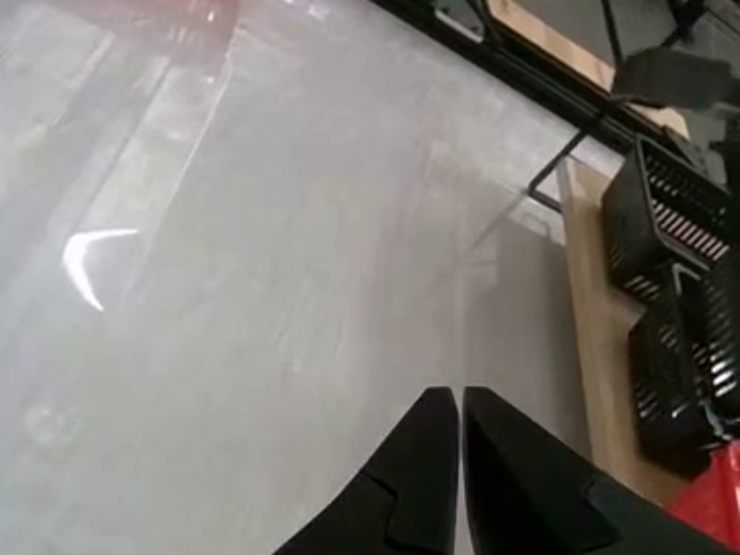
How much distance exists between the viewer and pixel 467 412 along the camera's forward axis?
0.311ft

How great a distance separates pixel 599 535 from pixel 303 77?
0.45 metres

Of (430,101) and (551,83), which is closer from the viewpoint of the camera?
(430,101)

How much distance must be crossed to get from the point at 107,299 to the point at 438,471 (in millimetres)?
260

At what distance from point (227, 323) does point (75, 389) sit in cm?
7.6

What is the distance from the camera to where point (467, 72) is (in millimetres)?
592

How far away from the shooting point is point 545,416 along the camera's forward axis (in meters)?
0.39

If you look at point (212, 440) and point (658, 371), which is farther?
point (658, 371)

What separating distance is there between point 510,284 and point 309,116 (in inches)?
6.83

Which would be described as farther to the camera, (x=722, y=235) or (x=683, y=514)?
(x=722, y=235)

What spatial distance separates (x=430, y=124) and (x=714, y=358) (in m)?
0.28

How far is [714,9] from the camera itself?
11.352 ft

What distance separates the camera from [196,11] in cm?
45.5

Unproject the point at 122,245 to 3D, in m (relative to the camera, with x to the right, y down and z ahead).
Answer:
(-0.115, -0.014, 0.322)

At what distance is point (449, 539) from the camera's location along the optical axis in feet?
0.21

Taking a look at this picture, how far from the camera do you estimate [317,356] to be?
0.34 meters

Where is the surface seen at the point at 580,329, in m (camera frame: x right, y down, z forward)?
(0.128, 0.032, 0.400)

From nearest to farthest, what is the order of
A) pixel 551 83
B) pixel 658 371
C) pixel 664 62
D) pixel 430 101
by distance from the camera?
pixel 664 62 < pixel 658 371 < pixel 430 101 < pixel 551 83

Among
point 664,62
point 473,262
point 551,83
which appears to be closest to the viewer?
point 664,62

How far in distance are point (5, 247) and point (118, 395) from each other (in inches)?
3.21

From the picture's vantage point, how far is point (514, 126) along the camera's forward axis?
0.57m

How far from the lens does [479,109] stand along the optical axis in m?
0.56

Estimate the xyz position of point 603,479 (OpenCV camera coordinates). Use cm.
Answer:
(2.6, 2.2, 7.1)
